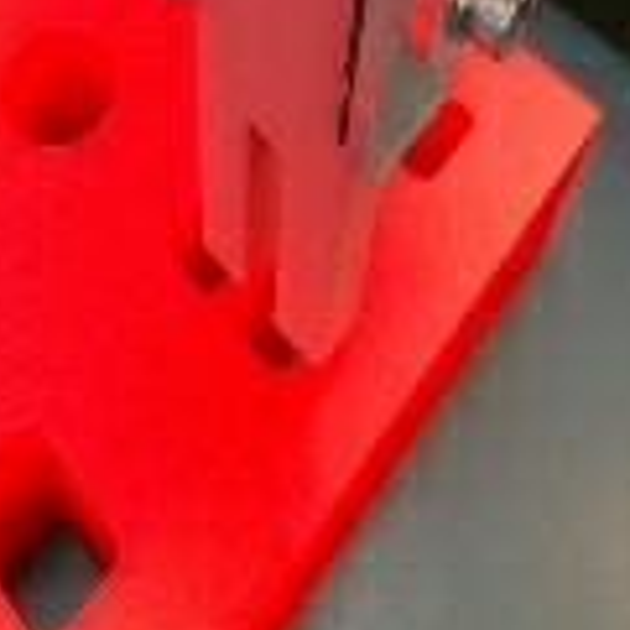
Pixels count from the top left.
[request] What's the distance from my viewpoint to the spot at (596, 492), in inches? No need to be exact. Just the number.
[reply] 10
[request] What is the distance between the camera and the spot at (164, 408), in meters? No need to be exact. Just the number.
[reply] 0.20
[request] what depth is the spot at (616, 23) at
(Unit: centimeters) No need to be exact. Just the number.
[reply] 33
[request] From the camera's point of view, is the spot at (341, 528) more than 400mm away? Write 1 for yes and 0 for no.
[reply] 0
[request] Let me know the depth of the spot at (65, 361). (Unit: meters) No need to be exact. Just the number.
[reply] 0.20
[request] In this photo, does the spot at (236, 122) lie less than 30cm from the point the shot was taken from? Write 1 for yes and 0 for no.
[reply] 1
